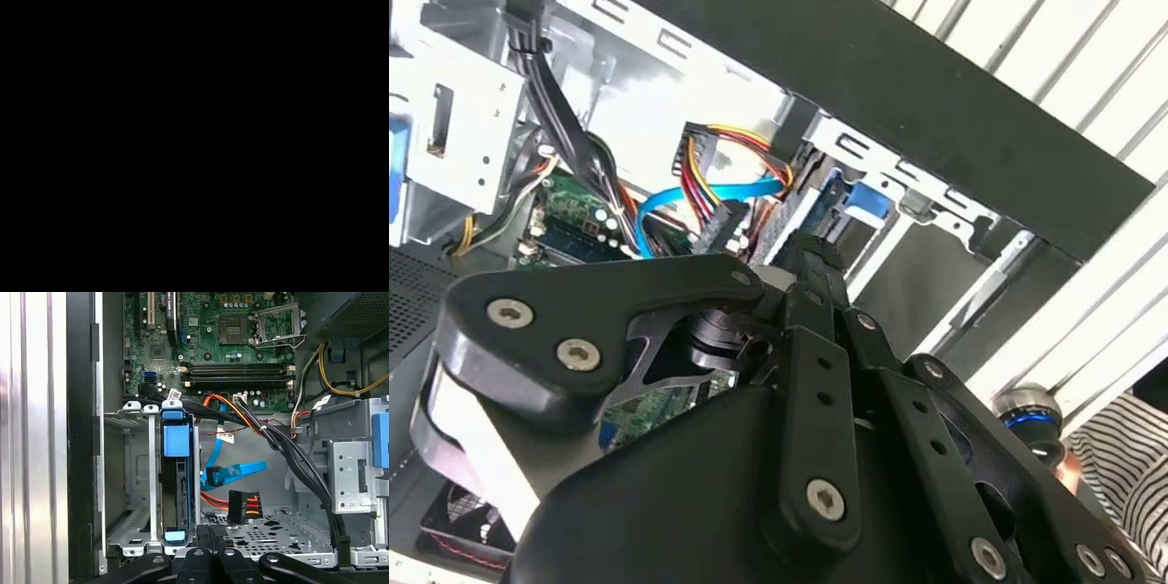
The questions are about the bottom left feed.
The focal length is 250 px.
> What's the straight distance from the point at (245,537) over to the black power plug at (243,507) in centimetres?
About 10.0 centimeters.
> How far off is the disk at (175,482) from whoever took this picture in centimetres?
About 21.2 centimeters.
> When you look at this picture and think about how far things are from the camera, which would you say is nearer, the black power plug at (243,507) or the grey drive cage at (137,476)?
The black power plug.
> The point at (95,346) is how far from the camera in centimetres?
About 19.8 centimeters.
> I need the actual distance from the disk at (175,482) to the grey drive cage at (137,476), not the on-screen one. (in centimetres)
About 16.3 centimeters.
> Now find how far the point at (135,323) is from the point at (260,299). (in centimetres)
About 18.3 centimeters.
